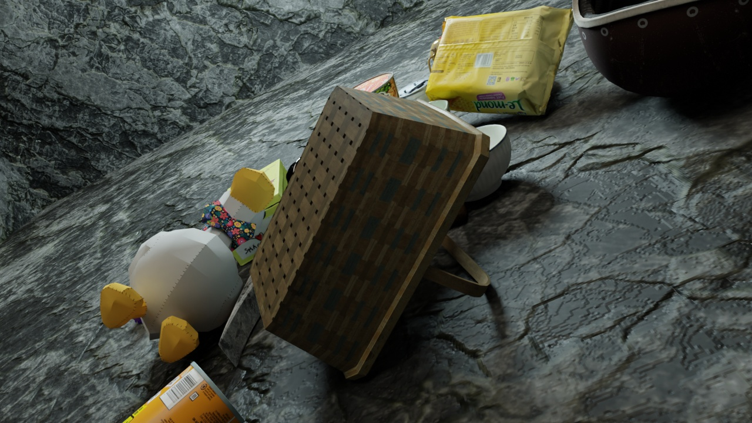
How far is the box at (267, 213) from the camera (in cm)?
93.6
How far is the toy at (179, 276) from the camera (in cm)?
71.1
